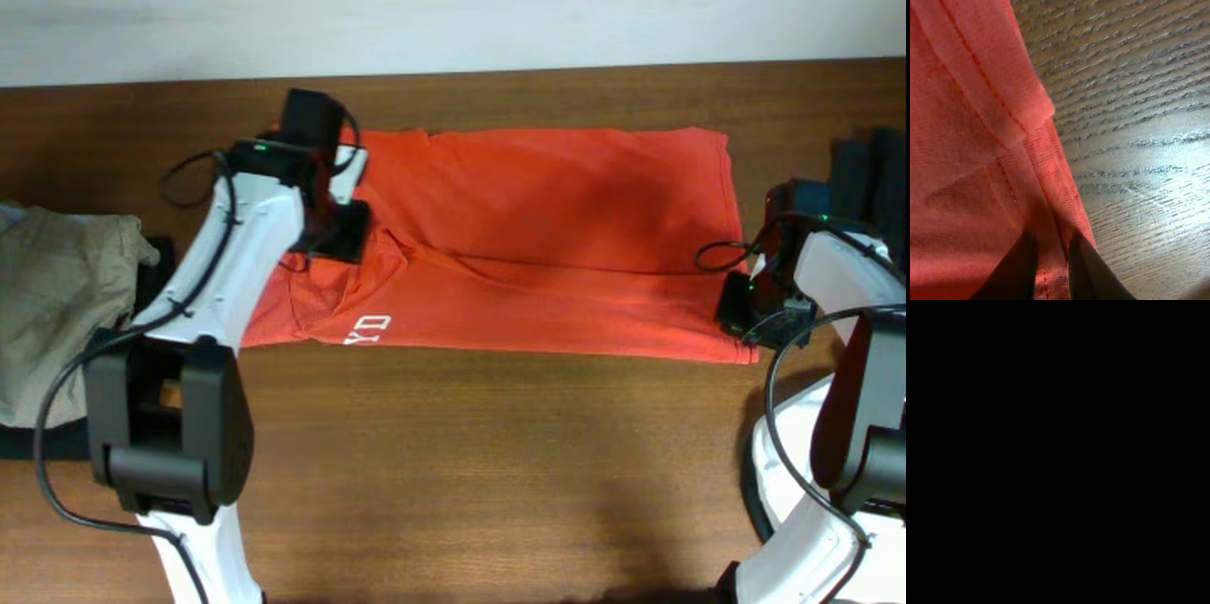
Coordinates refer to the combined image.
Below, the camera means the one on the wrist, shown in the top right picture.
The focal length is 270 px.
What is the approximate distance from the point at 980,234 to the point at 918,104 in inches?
1.79

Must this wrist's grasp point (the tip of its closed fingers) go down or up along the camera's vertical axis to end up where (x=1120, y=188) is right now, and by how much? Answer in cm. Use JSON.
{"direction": "up", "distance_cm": 2.1}

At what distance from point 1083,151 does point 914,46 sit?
55 millimetres

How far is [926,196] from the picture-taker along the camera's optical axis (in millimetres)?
81

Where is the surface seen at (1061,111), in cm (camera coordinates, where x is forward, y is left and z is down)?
(8.0, -0.1, -1.1)

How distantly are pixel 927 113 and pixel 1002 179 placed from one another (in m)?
0.028

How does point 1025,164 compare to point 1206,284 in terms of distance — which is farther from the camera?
point 1206,284

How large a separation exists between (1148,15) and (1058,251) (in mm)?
78

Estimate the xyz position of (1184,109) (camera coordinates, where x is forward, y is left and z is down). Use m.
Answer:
(0.084, -0.038, -0.012)

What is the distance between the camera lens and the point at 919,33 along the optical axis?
65 millimetres

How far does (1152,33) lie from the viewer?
0.246 ft

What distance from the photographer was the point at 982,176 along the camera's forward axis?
0.267ft

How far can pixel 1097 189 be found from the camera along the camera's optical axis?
0.302ft

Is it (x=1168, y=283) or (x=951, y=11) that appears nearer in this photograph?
(x=951, y=11)

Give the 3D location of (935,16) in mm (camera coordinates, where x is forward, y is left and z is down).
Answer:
(64, 30, -32)

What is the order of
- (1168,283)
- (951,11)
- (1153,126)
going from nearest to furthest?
(951,11), (1153,126), (1168,283)

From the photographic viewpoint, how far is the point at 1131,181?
0.092 metres

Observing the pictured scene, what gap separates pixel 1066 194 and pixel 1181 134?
0.042 m

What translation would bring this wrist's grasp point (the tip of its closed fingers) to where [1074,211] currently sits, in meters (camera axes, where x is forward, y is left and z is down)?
(-0.004, -0.008, -0.014)

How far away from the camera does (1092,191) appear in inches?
3.63

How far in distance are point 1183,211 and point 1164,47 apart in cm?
5.8

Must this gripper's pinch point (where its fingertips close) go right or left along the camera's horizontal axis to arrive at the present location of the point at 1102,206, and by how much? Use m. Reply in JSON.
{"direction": "right", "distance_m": 0.018}

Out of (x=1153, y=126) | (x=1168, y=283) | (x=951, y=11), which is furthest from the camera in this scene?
(x=1168, y=283)

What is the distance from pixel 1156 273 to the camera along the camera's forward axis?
110mm

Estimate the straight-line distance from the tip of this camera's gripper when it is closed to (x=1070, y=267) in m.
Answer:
0.010

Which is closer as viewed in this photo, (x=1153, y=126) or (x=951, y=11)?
(x=951, y=11)

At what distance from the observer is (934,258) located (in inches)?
3.56
